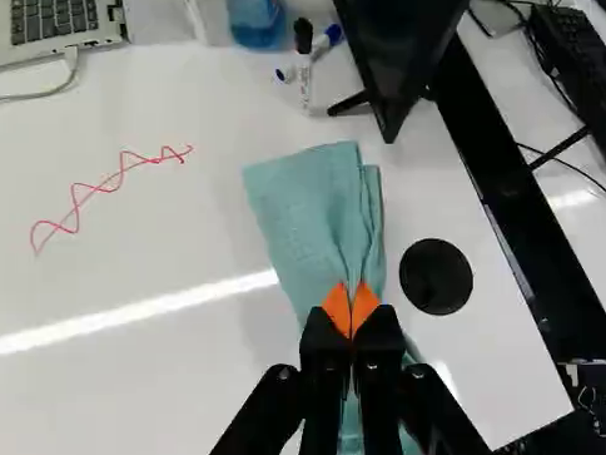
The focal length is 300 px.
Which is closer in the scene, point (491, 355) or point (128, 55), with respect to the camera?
point (491, 355)

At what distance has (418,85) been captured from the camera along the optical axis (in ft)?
0.870

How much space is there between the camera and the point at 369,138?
0.390 metres

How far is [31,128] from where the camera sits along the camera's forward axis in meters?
0.391

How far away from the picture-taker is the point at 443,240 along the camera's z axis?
34.3 cm

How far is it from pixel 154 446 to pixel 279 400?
0.245 metres

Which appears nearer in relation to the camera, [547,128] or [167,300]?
[167,300]

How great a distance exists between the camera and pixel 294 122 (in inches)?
15.65

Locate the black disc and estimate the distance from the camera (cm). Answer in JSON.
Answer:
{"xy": [436, 277], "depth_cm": 32.7}

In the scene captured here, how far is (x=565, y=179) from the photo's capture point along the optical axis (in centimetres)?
36.3

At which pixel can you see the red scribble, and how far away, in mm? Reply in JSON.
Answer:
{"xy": [79, 198], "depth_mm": 362}

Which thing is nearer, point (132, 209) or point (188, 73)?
point (132, 209)

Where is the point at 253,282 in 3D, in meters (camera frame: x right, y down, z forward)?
(-0.051, 0.059, 0.329)

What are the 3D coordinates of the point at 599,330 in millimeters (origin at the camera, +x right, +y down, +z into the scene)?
(367, 127, 313)

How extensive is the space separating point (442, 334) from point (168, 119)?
40.8 cm

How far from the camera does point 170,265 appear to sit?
336 mm

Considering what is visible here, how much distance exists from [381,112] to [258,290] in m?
0.235

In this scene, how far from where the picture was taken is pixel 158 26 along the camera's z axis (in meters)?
0.445

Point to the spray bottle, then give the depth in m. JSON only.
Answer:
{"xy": [253, 3], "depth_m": 0.379}

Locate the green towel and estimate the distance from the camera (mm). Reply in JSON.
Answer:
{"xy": [319, 201], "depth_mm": 200}

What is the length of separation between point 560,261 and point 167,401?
476 millimetres
